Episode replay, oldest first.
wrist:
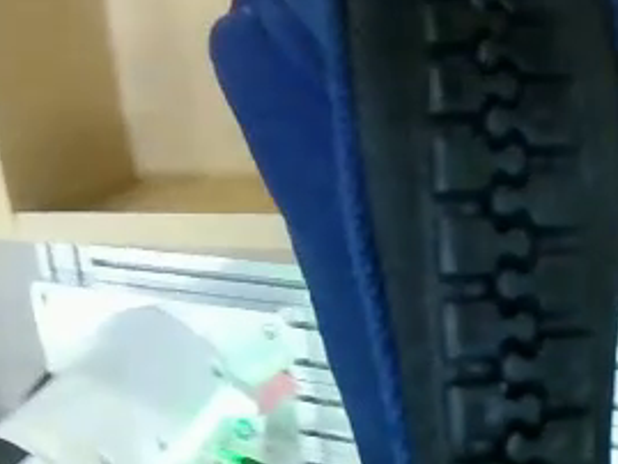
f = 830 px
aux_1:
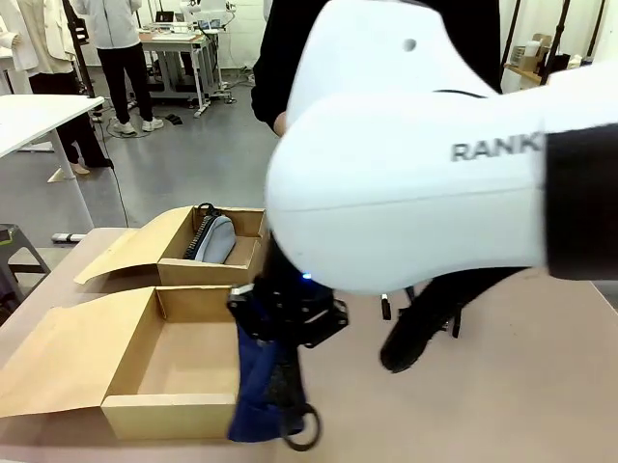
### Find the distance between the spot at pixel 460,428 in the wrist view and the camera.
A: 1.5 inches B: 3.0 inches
B

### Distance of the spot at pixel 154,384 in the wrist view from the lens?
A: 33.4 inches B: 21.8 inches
B

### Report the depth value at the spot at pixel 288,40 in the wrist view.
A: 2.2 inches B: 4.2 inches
B

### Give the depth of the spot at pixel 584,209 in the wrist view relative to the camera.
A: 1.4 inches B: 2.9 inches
B

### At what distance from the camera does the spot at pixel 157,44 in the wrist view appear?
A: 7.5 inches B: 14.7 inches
B

